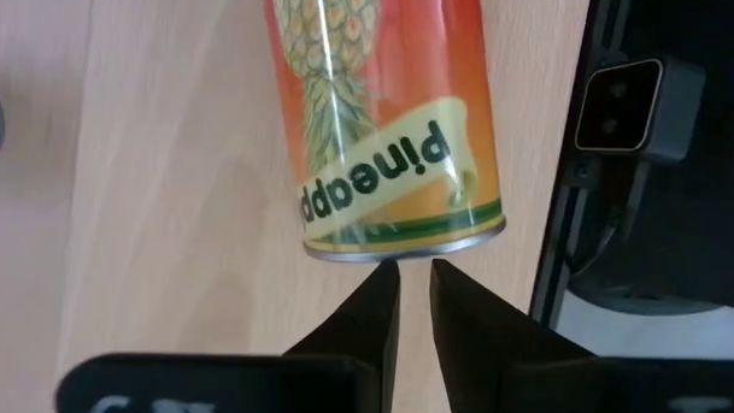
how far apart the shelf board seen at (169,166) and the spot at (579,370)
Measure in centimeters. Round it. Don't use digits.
fifteen centimetres
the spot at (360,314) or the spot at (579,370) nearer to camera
the spot at (579,370)
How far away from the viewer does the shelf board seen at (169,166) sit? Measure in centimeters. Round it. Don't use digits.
fifteen centimetres
